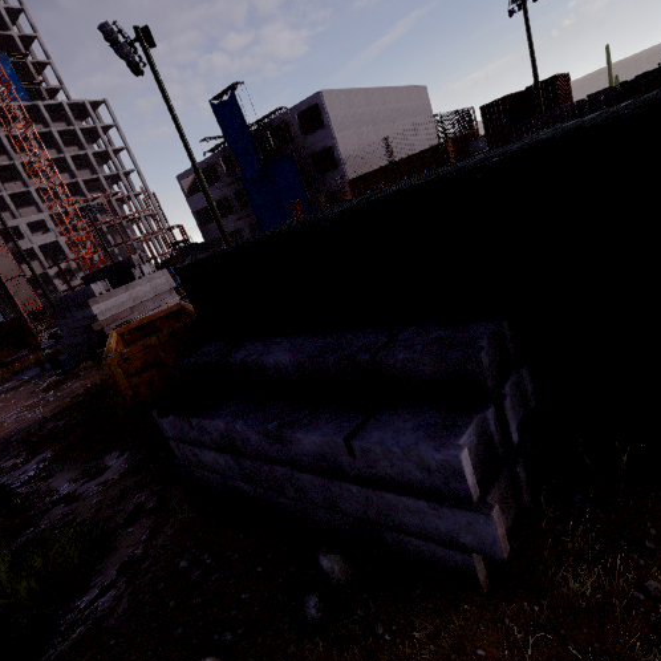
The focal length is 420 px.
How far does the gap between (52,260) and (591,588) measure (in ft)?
278

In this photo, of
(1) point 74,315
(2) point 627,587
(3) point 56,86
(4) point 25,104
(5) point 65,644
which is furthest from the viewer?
(3) point 56,86

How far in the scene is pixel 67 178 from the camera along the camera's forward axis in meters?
74.6

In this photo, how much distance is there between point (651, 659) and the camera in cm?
223

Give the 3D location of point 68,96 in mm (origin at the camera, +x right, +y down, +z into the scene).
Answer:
(-46308, -40950, 76588)

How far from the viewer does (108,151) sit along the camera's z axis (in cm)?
7719

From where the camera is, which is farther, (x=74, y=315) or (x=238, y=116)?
(x=238, y=116)

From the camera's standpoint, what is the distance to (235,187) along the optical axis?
2035 inches

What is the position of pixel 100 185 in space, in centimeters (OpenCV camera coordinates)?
(-4255, -2647, 7914)

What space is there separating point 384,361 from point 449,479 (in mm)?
1051

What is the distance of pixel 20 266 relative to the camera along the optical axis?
6707 cm

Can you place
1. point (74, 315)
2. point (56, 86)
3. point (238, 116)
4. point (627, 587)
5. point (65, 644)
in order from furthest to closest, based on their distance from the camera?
point (56, 86)
point (238, 116)
point (74, 315)
point (65, 644)
point (627, 587)

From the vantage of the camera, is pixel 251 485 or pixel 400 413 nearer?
pixel 400 413

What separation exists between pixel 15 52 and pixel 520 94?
279 ft

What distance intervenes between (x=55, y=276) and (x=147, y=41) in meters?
61.5

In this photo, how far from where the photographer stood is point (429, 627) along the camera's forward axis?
266cm

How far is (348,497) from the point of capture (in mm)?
3317

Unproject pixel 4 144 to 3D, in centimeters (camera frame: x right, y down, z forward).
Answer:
(-4881, -2763, 6421)

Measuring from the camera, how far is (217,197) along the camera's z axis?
53846mm

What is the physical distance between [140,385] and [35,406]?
9.00 meters

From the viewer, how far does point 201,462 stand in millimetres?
4880

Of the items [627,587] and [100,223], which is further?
[100,223]

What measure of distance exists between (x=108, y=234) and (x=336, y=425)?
83.4 metres
